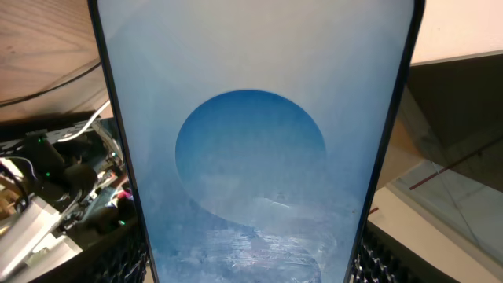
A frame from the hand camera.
For the fingertips to meet the phone at 255,83, what sideways, vertical and forward/back shift is required? Give it in cm. Roughly is fine. Use a full sentence.
Using the gripper's own axes, the move from the fingertips to the phone at 255,83 is 0 centimetres to the right, 6 centimetres up and 0 centimetres back.
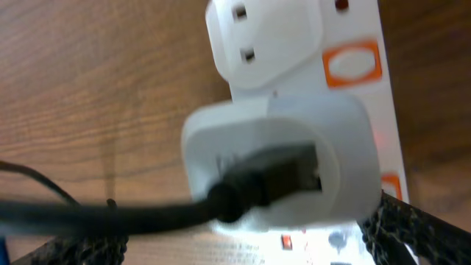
For the fingertips to meet the white plug at 266,32, what sideways, vertical and forward/back shift is required? Give it in cm. Roughly is fine. Use a full sentence.
Using the gripper's own axes, the move from the fingertips to the white plug at 266,32 is 1 centimetre to the right, 7 centimetres up and 4 centimetres forward.
